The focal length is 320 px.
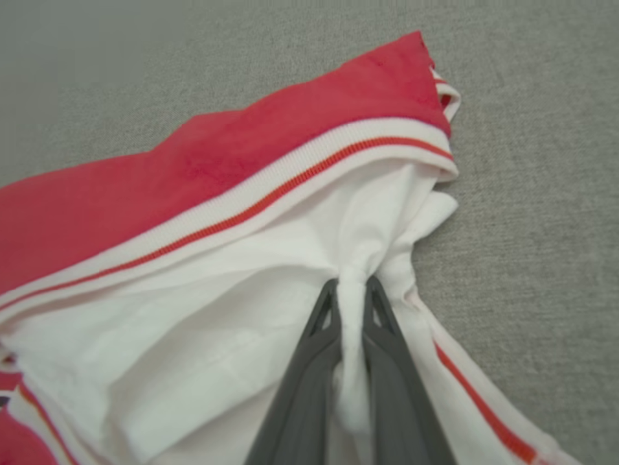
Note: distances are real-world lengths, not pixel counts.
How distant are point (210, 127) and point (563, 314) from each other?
140 millimetres

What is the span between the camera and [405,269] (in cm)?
9.2

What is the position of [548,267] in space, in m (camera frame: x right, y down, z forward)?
(0.068, 0.010, 0.083)

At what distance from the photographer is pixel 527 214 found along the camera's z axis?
0.092 metres

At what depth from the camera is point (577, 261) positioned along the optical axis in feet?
0.268

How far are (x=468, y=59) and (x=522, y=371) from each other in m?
0.126

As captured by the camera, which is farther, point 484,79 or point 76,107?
point 76,107

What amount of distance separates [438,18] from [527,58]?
0.053 meters

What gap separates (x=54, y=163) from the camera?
7.51 inches

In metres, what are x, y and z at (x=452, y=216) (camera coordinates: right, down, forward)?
(0.046, -0.005, 0.100)

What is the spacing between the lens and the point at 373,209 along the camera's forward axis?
0.323ft

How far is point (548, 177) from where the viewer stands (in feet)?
0.316

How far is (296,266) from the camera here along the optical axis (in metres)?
0.099

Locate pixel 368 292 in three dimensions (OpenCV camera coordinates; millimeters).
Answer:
(16, 17, 86)

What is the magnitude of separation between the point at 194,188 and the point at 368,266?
0.245 feet

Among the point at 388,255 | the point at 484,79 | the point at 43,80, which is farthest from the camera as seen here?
the point at 43,80

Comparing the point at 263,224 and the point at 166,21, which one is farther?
the point at 166,21

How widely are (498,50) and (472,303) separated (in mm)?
114

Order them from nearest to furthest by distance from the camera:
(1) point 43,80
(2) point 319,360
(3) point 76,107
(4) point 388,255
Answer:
(2) point 319,360, (4) point 388,255, (3) point 76,107, (1) point 43,80

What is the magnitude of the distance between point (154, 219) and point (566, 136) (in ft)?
0.492

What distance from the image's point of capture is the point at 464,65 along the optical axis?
0.133 m

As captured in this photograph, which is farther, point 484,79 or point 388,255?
point 484,79

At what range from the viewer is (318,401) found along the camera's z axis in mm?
61
